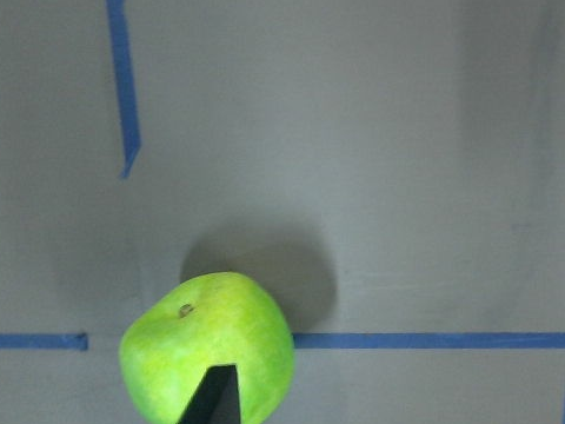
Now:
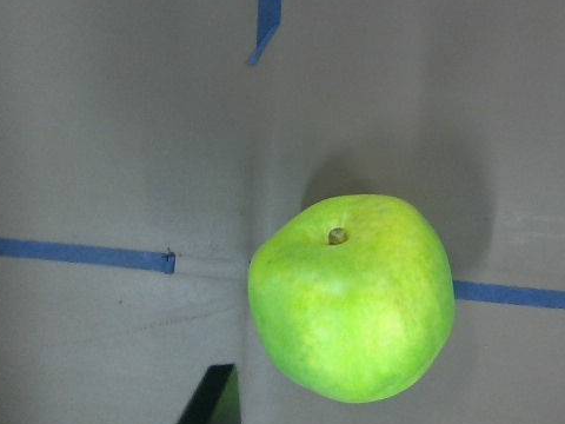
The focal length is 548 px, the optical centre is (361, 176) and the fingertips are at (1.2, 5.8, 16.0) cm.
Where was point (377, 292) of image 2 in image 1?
[200, 354]
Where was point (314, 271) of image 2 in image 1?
[157, 342]
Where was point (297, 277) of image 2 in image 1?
[145, 348]
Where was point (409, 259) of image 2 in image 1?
[229, 326]
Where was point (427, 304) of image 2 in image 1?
[249, 359]
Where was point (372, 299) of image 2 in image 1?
[197, 361]
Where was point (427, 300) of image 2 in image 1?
[248, 356]
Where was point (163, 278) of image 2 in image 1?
[80, 354]
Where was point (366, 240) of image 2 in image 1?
[198, 314]
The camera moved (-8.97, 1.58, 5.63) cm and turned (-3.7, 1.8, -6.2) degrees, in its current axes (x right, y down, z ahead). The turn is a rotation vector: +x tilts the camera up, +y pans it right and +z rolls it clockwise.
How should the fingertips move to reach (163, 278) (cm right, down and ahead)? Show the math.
Match in image 1: (80, 354)
Lens distortion: small
Corrected for the turn = (80, 354) rotated by (3.7, -1.8, 6.2) degrees = (47, 286)
Parallax in x = 47 - 163 = -116 px
Pixels from centre = 47 - 361 = -314 px
Depth = (focal length · move right - pixels from centre · move ahead) / parallax = (548 · (-8.97) - (-314) · 5.63) / (-116) = (-4915.56 - (-1767.82)) / (-116) = -3147.74 / (-116) = 27.1 cm
Right of the camera = (x - centre x) · depth / focal length = (163 - 361) · 27.1 / 548 = -9.8 cm
Down from the camera = (y - centre y) · depth / focal length = (278 - 176) · 27.1 / 548 = 5.0 cm
Offset = (right, down, depth) - fingertips = (-9.8, 5.0, 27.1) - (1.2, 5.8, 16.0) = (-11.0, -0.8, 11.1) cm
Between the fingers? no
